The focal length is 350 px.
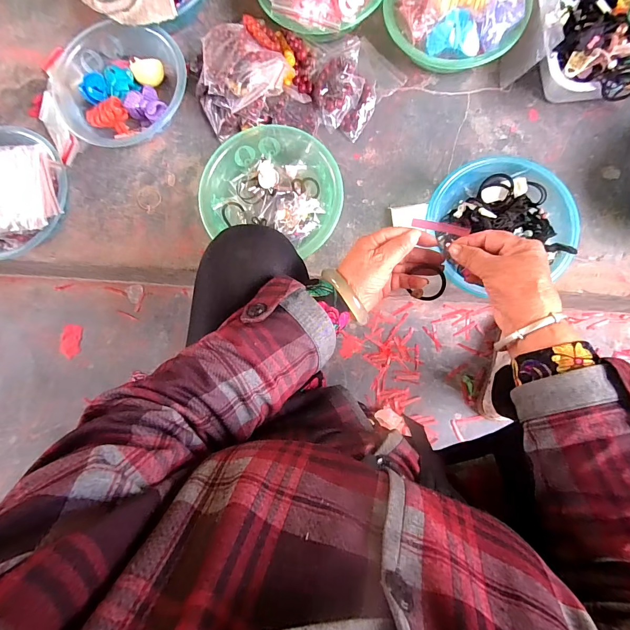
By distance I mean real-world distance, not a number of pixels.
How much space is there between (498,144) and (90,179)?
0.78 m

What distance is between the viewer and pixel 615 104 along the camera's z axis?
62.1 cm

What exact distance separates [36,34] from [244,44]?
1.573ft

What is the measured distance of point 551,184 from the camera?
1.816 feet

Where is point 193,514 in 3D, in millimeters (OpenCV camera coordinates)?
(-70, 116, 203)

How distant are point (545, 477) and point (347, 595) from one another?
0.22m

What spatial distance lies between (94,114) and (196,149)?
0.18m

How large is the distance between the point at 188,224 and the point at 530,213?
0.61 m

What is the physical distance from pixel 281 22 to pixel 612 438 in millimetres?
737

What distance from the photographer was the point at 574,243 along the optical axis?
1.750 feet

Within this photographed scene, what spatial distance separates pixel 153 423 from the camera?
25.9 cm

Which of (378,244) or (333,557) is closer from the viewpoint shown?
(333,557)

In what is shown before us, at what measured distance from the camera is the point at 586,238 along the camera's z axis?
24.06 inches

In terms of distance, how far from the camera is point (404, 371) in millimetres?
787

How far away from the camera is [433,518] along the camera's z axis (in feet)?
0.71

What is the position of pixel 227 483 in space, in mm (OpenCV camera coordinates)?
(-57, 109, 226)

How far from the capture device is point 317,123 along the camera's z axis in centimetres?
62.8

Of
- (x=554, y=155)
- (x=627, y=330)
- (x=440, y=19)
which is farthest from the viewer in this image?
(x=627, y=330)

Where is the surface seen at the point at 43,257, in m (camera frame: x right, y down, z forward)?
(-0.529, -0.111, 0.682)

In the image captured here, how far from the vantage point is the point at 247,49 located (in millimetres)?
570

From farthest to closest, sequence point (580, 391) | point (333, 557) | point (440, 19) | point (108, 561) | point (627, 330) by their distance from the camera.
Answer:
point (627, 330) > point (440, 19) > point (580, 391) > point (333, 557) > point (108, 561)

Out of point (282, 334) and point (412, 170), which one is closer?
point (282, 334)

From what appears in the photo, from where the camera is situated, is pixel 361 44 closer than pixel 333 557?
No
